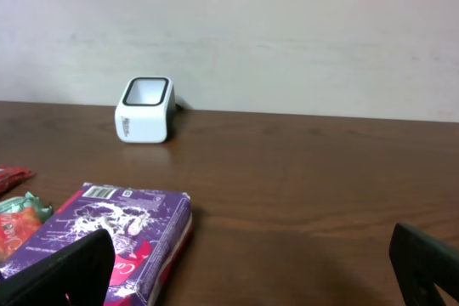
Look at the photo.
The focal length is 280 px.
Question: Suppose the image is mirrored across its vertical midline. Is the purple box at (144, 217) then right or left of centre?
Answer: right

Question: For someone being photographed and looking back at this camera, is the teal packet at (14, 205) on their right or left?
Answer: right

